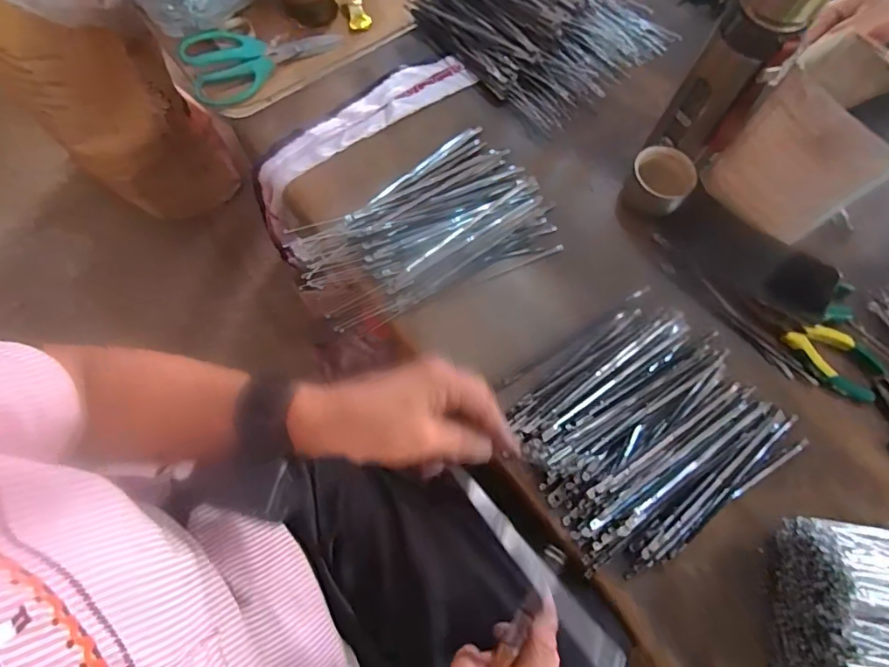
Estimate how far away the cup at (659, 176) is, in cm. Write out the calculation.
Opposite edges: (676, 149), (645, 215)
Physical size parallel to the image plane ≈ 7.7 cm
Apparent size = √((676 − 645)² + (215 − 149)²) = 73 px
Focal length ≈ 500 px
Distance = focal length × physical size ÷ apparent size = 500 × 7.7 ÷ 73 = 52.7 cm
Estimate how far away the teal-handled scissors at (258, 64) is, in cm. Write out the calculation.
Opposite edges: (190, 84), (339, 35)
Physical size parallel to the image plane ≈ 18.5 cm
Apparent size = √((339 − 190)² + (84 − 35)²) = 157 px
Distance = focal length × physical size ÷ apparent size = 500 × 18.5 ÷ 157 = 58.9 cm
